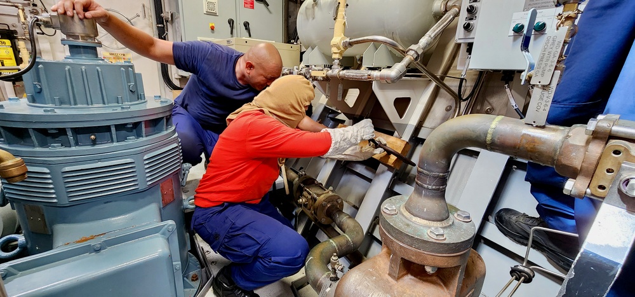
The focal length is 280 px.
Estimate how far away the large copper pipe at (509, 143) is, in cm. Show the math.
Endpoints: (415, 181), (584, 126)
Physical size ≈ 36.2 cm
Size in the image = √((584 − 415)² + (181 − 126)²) = 178 px
Depth = focal length × physical size / size in the image = 280 × 36.2 / 178 = 56.9 cm
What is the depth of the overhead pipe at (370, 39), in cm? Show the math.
Endpoints: (343, 41), (406, 49)
Physical size ≈ 28.4 cm
Size in the image = √((406 − 343)² + (49 − 41)²) = 64 px
Depth = focal length × physical size / size in the image = 280 × 28.4 / 64 = 124.2 cm
